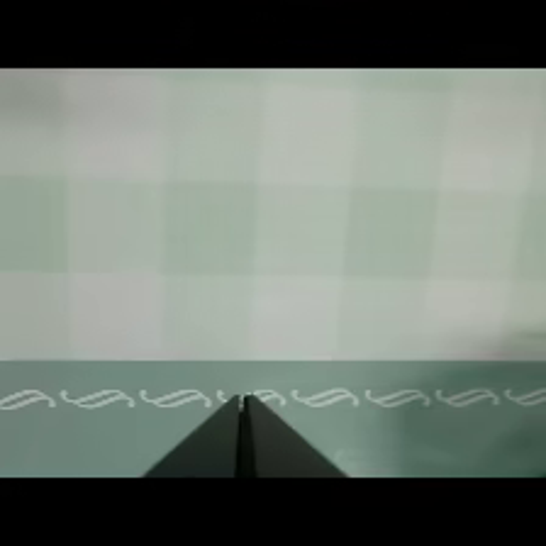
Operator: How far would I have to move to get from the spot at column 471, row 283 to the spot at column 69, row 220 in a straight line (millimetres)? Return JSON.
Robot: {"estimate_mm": 194}
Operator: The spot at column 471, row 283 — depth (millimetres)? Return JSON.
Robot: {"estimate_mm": 276}
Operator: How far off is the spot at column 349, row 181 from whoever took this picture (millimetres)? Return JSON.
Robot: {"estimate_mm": 258}
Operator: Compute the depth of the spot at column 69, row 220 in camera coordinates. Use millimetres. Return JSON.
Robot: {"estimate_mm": 250}
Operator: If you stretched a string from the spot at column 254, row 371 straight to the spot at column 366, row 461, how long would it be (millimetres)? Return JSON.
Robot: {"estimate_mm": 79}
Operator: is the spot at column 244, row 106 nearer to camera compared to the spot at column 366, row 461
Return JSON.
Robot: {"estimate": true}
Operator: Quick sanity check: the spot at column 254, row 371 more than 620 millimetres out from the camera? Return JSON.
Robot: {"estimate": false}
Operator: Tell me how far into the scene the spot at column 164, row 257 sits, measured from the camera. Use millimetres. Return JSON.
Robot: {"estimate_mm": 258}
